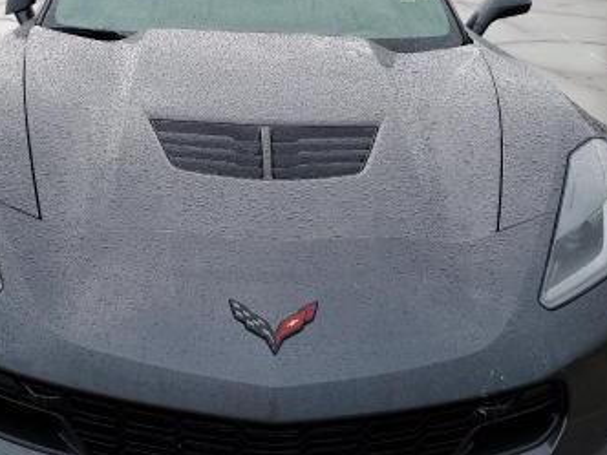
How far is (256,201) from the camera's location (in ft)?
7.17

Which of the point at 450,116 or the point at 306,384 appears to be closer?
the point at 306,384

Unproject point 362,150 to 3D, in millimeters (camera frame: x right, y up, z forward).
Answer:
(151, 198, 2448)

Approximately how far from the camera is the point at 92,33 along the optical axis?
3191 millimetres

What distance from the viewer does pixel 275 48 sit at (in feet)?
10.2

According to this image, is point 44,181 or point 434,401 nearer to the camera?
point 434,401

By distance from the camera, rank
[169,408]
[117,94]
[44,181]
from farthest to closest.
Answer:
[117,94] > [44,181] > [169,408]

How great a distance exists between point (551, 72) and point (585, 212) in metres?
5.79

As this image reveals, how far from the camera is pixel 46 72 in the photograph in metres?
2.79

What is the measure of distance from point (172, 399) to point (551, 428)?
84cm

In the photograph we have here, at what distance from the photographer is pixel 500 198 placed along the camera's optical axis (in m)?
2.28

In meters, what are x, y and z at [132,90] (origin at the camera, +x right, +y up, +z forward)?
(-0.49, 0.39, 2.67)

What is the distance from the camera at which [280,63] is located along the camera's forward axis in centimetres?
297

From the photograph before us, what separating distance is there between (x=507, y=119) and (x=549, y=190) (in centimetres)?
39

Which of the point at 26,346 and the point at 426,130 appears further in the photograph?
the point at 426,130

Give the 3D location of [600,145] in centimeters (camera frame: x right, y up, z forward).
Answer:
(80, 22, 263)

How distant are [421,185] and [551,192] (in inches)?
12.4

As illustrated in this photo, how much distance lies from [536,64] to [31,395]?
690 cm

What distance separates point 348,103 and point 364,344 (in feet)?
3.27

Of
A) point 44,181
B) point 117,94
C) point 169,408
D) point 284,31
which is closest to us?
point 169,408

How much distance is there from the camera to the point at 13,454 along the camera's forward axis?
1927 mm

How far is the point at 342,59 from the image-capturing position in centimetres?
304

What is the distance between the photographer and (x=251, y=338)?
185 centimetres
